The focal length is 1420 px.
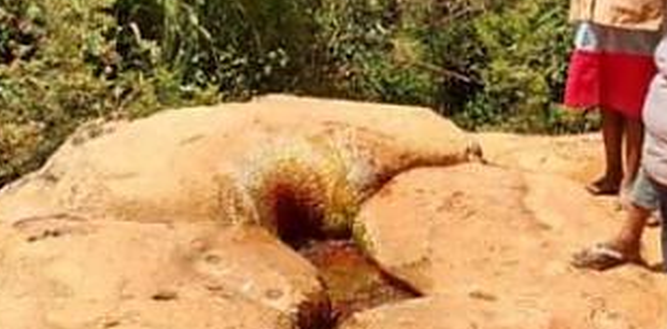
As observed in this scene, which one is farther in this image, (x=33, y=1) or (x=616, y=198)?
(x=33, y=1)

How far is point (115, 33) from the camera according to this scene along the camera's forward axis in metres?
5.80

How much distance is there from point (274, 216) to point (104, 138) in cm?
63

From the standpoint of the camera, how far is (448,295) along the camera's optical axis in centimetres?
408

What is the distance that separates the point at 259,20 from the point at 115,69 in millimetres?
646

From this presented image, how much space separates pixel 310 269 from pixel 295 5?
2053 millimetres

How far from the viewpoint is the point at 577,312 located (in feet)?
12.9

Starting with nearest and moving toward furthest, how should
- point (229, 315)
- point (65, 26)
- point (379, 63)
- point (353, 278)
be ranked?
point (229, 315) → point (353, 278) → point (65, 26) → point (379, 63)

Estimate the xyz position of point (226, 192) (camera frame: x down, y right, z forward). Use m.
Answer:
(0.09, -0.33, 4.37)

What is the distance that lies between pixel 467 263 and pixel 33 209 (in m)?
1.32

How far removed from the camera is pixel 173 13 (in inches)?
225

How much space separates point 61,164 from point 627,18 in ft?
5.97

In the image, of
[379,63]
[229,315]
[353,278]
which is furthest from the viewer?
[379,63]

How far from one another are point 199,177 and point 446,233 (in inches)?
30.8

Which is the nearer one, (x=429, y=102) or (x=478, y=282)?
(x=478, y=282)

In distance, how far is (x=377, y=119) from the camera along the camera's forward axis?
4.82 meters

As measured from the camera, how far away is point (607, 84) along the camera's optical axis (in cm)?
446

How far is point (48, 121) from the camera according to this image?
5224 mm

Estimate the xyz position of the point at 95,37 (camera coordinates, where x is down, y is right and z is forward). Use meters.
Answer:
(-0.47, -0.88, 5.27)

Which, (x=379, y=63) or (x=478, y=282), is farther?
(x=379, y=63)

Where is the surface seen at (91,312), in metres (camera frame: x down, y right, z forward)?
(0.37, -0.61, 3.59)

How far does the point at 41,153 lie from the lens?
17.0 ft

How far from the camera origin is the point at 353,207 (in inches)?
181
